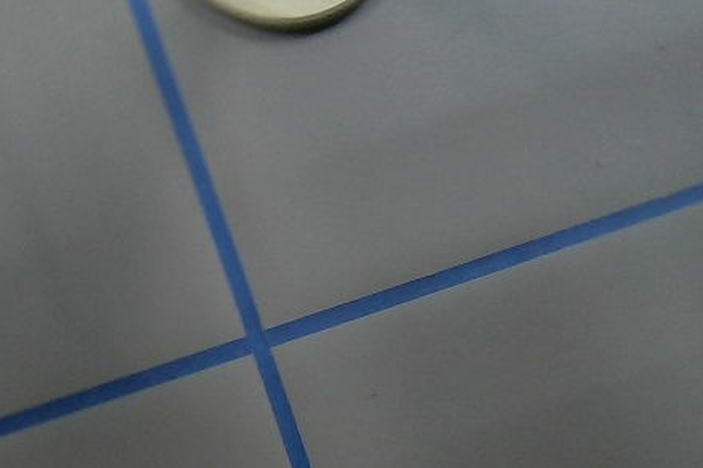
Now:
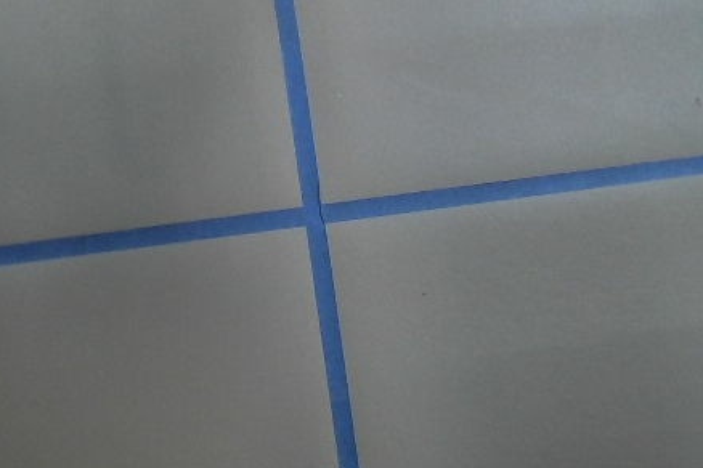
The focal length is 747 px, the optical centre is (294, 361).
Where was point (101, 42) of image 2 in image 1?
[29, 218]
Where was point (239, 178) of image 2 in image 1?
[182, 321]
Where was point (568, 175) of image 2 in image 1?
[489, 257]
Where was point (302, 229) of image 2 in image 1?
[250, 357]
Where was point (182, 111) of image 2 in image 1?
[116, 269]
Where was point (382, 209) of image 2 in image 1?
[321, 323]
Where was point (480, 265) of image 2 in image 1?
[421, 357]
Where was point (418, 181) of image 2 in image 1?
[349, 291]
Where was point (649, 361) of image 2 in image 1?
[594, 416]
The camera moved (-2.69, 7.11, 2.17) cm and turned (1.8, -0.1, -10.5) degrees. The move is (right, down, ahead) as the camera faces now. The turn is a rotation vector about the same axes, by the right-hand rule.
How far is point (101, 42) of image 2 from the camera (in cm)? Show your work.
In image 1: (29, 218)
Lens distortion: small
Corrected for the turn = (29, 218) rotated by (-1.8, 0.1, 10.5) degrees = (60, 197)
Disparity in y = 197 − 42 = 155 px
Pixels from centre = 197 − 361 = -164 px
Depth = (focal length × move down − pixels from centre × move ahead) ÷ disparity = (747 × 7.11 − (-164) × 2.17) ÷ 155 = (5311.17 − (-355.88)) ÷ 155 = 5667.05 ÷ 155 = 36.6 cm
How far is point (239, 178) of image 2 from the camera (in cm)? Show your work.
In image 1: (182, 321)
Lens distortion: small
Corrected for the turn = (182, 321) rotated by (-1.8, 0.1, 10.5) degrees = (191, 325)
Disparity in y = 325 − 178 = 147 px
Pixels from centre = 325 − 361 = -36 px
Depth = (focal length × move down − pixels from centre × move ahead) ÷ disparity = (747 × 7.11 − (-36) × 2.17) ÷ 147 = (5311.17 − (-78.12)) ÷ 147 = 5389.29 ÷ 147 = 36.7 cm
